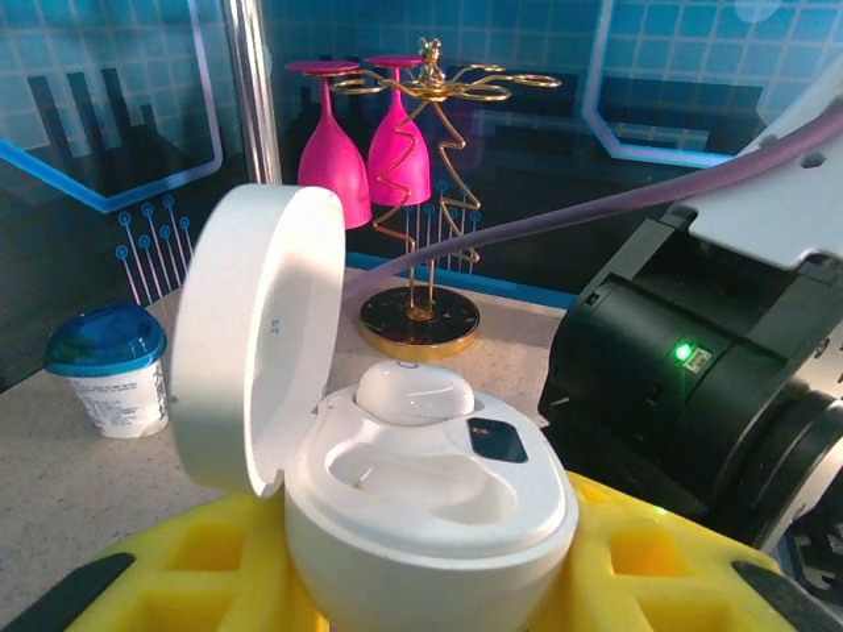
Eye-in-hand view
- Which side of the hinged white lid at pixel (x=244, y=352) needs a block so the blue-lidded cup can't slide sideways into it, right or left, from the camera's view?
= left
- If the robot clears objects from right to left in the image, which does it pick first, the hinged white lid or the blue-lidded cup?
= the hinged white lid
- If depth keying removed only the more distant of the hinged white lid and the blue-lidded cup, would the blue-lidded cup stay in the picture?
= no
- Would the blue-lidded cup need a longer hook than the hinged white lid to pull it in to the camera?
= yes
